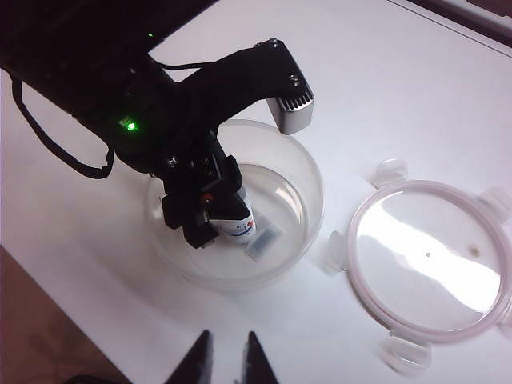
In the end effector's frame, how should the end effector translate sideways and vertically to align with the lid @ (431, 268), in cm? 16.6 to the right, 16.1 down
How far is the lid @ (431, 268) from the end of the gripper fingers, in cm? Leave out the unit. 30.4
